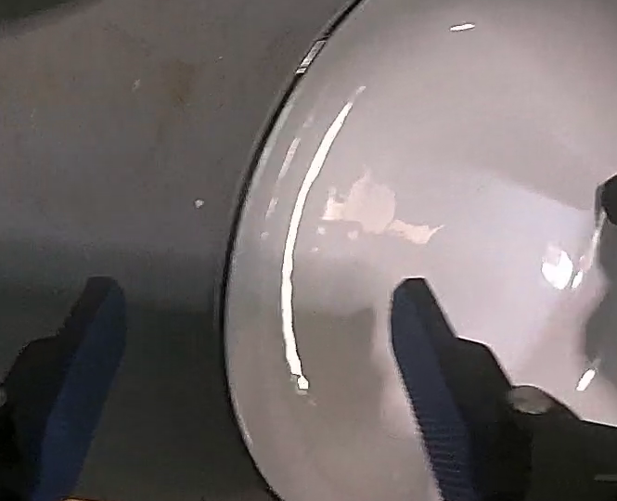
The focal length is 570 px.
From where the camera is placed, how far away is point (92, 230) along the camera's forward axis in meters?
0.119

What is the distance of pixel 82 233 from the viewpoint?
0.390 feet

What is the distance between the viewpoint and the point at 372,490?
0.474ft

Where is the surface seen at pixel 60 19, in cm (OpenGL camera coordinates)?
(-5.2, 4.7, -10.4)

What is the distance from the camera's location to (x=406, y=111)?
13.0 cm

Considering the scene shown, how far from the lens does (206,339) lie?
5.39 inches

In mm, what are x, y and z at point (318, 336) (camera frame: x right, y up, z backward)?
(3, -21, -138)

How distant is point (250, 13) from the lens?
0.393 feet

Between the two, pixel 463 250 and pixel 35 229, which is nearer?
pixel 35 229

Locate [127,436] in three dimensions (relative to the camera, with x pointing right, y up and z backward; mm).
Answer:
(-44, -49, -136)

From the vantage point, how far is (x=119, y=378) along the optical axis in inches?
5.16

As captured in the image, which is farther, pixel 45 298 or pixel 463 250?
pixel 463 250

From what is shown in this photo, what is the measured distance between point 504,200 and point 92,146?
0.106m

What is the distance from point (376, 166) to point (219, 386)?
6.7 centimetres

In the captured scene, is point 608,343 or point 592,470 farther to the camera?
point 608,343

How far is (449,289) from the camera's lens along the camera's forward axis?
15.2 centimetres

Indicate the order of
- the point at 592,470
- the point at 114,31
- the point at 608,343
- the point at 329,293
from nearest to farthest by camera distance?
the point at 592,470
the point at 114,31
the point at 329,293
the point at 608,343

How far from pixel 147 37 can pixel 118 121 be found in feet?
0.063

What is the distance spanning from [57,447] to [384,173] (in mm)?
93

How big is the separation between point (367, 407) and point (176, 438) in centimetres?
5.0

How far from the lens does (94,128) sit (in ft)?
0.374

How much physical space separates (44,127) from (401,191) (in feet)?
0.274

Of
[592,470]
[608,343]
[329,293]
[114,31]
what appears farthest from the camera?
[608,343]
